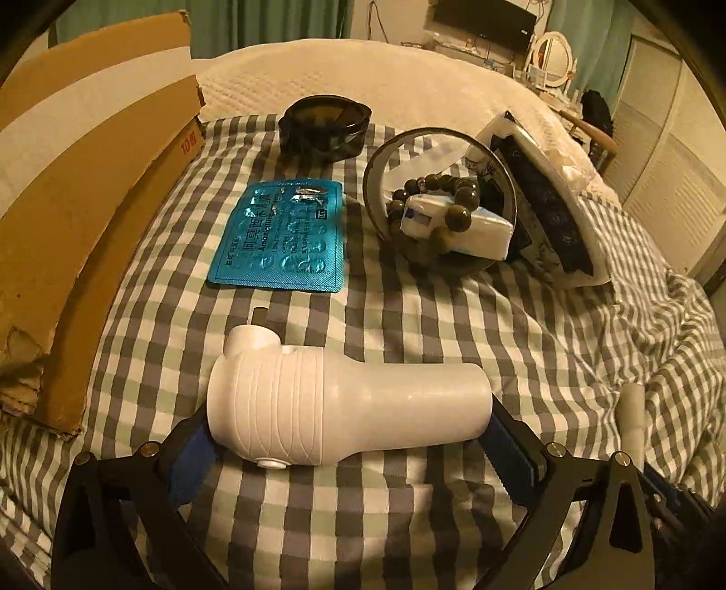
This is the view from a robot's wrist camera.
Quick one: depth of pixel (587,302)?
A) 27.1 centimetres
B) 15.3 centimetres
B) 15.3 centimetres
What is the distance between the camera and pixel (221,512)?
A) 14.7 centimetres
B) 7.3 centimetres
B) 7.3 centimetres
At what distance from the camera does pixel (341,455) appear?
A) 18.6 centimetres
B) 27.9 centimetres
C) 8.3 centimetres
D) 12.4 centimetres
C) 8.3 centimetres
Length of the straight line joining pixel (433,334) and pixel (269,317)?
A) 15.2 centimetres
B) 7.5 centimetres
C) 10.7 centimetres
B) 7.5 centimetres
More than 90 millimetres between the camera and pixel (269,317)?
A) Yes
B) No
A) Yes
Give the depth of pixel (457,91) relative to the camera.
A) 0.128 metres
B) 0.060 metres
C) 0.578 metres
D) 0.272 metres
D) 0.272 metres
